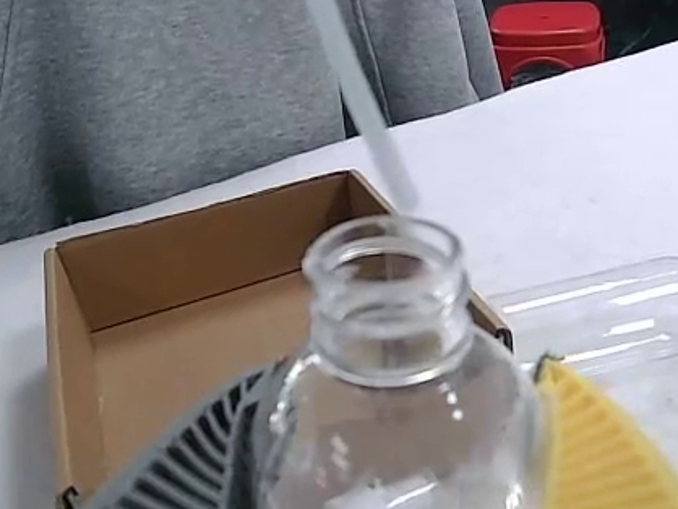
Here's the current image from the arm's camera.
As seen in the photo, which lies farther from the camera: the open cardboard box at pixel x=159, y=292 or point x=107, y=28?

point x=107, y=28

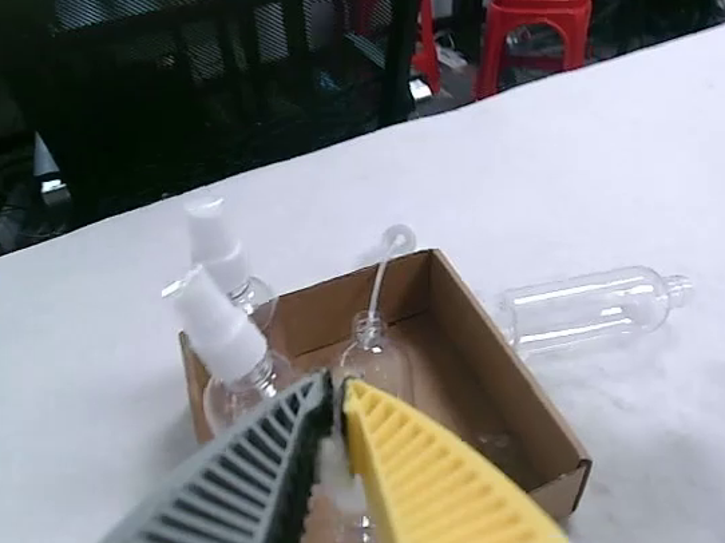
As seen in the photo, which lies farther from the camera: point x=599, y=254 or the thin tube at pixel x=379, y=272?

point x=599, y=254

